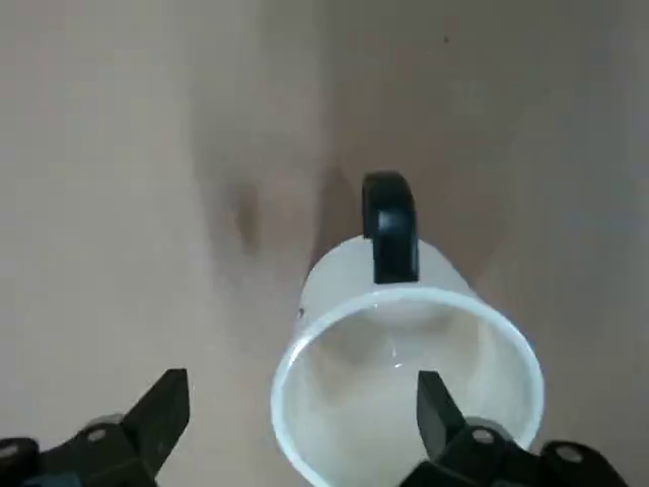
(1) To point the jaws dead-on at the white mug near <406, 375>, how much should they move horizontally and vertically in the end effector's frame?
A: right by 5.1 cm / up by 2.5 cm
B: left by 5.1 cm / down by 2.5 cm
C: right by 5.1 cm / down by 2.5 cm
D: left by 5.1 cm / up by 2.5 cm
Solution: C
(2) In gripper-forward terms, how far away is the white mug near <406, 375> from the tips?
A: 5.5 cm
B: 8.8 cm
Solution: A
